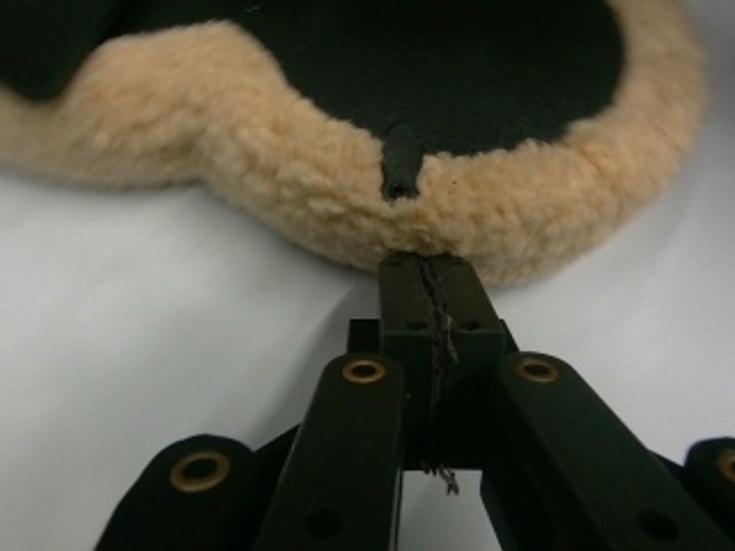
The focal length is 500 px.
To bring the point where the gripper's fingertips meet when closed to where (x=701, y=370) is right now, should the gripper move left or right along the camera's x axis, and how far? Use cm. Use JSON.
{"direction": "right", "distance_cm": 8.8}

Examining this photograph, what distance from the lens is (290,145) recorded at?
0.113m

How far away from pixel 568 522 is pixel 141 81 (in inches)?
4.61

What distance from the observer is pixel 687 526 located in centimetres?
4.7

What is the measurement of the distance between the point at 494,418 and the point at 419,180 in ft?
0.185

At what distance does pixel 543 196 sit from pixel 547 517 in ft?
0.231

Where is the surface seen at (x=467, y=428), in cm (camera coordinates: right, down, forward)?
(1.6, 2.4, 7.9)

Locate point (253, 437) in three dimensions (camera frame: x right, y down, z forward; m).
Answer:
(-0.028, 0.040, 0.125)

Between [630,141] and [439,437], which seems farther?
[630,141]

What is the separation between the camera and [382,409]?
64 millimetres

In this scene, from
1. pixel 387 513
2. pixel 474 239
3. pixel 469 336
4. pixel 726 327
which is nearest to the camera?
pixel 387 513

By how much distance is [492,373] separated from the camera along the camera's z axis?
73mm

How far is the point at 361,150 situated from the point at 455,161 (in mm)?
22

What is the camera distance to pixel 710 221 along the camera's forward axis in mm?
171

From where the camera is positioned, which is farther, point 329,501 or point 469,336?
point 469,336

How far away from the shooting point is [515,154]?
0.115 m

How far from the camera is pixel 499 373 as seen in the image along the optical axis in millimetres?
71

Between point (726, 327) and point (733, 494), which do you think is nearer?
point (733, 494)

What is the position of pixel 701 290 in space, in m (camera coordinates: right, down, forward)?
(0.108, 0.005, 0.159)

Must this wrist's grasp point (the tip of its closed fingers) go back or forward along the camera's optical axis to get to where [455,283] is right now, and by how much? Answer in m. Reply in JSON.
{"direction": "back", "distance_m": 0.018}

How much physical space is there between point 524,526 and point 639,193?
88mm

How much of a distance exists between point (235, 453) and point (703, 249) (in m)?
0.170

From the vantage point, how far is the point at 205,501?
53mm

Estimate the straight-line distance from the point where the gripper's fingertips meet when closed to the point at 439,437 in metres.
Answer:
0.040

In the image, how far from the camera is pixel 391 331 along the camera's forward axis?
78 mm

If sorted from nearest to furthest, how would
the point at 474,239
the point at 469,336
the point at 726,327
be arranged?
1. the point at 469,336
2. the point at 474,239
3. the point at 726,327

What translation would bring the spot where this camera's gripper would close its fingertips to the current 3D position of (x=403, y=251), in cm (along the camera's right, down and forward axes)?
(-0.3, -0.7, 0.2)
